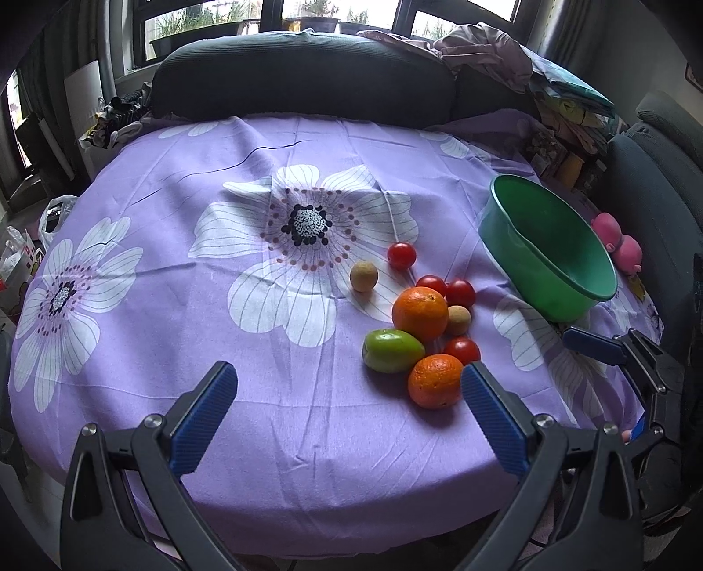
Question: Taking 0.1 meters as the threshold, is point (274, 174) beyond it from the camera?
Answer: Yes.

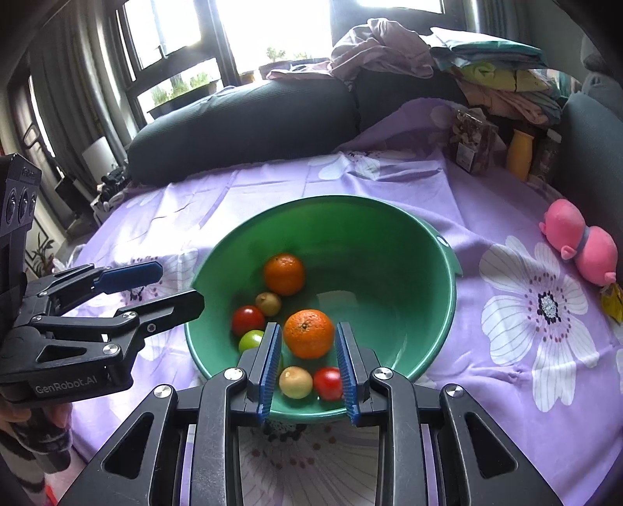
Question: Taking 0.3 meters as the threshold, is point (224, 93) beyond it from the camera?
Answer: Yes.

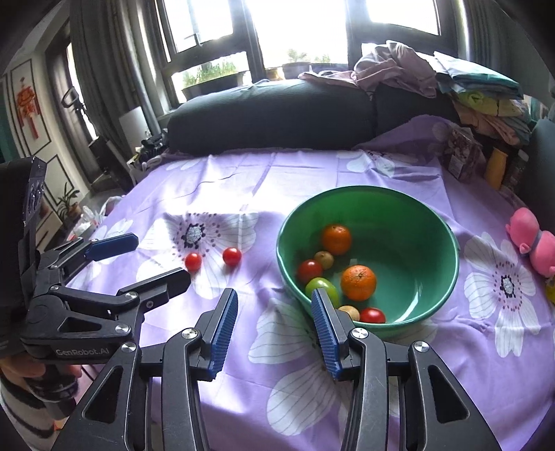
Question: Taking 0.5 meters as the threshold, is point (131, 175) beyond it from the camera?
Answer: Yes.

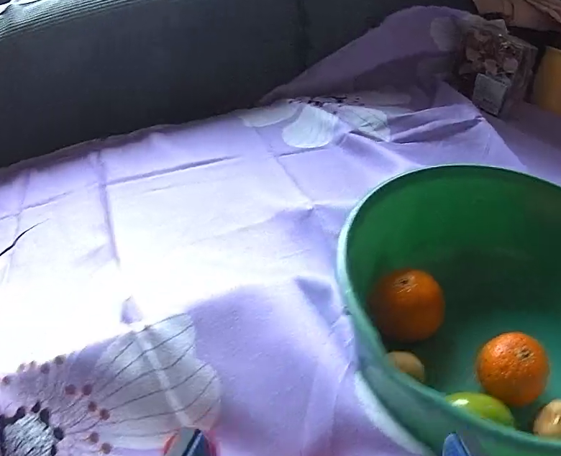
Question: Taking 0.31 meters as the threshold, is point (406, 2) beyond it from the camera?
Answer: Yes.

